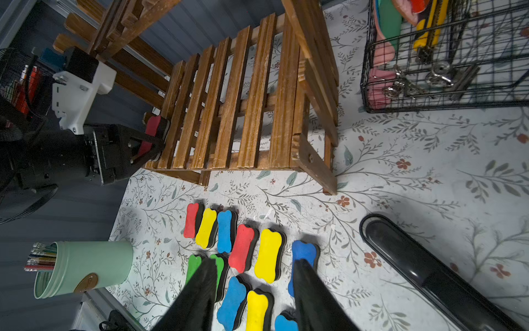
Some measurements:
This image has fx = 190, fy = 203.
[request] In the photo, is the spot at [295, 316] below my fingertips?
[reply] Yes
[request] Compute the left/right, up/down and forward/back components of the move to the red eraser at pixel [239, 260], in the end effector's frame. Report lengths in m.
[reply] Left 0.030 m, down 0.195 m, forward 0.153 m
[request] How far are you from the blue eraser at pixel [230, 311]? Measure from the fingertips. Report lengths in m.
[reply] 0.274 m
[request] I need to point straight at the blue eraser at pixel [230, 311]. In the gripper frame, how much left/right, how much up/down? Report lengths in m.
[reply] Left 0.043 m, down 0.249 m
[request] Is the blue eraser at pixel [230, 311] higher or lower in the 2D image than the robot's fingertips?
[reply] Lower
